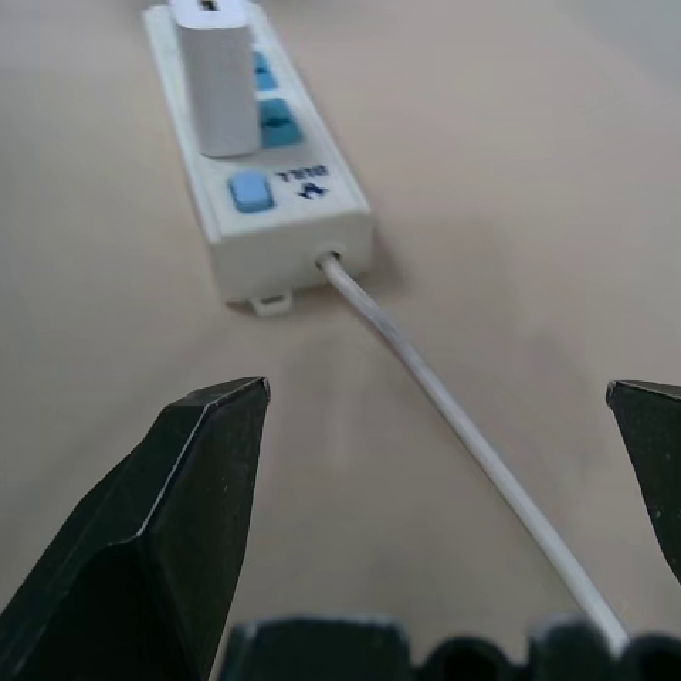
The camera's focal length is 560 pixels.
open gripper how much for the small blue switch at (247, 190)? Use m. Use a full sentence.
The real-world width of the small blue switch at (247, 190) is close to 0.013 meters.
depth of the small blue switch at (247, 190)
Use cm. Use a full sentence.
From the lens, the small blue switch at (247, 190) is about 18.9 centimeters away.
